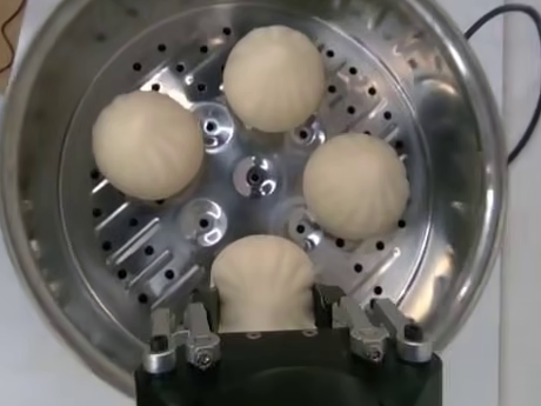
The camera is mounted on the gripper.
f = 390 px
[request] Who's farther from the camera here, the surface at (338, 340) or the surface at (295, 65)?
[reply] the surface at (295, 65)
[request] Range to the surface at (274, 44), in inches?
[reply] approx. 10.2 inches
[request] How far are the surface at (469, 82) and the surface at (193, 14) from each other, in inches?
[reply] approx. 8.0 inches
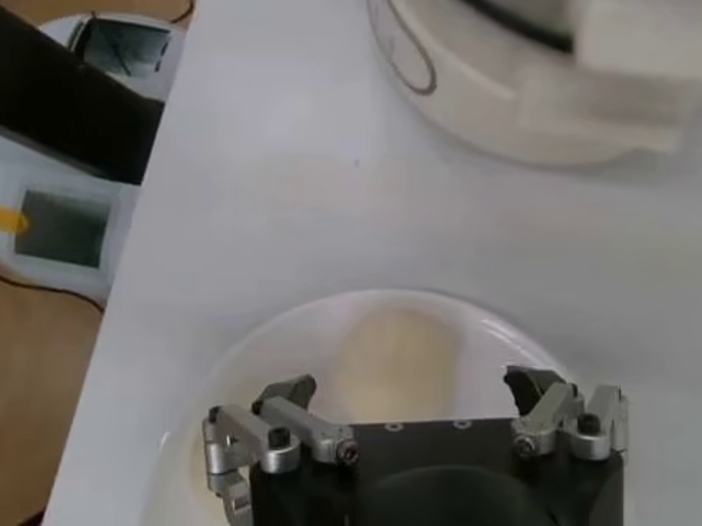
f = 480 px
[request] Who's farther from the camera here, the surface at (27, 329) or the surface at (159, 302)?
[reply] the surface at (27, 329)
[request] Range to the surface at (601, 372), in inches?
[reply] approx. 12.9 inches
[request] How far are the surface at (27, 329) and the surface at (312, 452) from each other, in inches?
[reply] approx. 47.8 inches
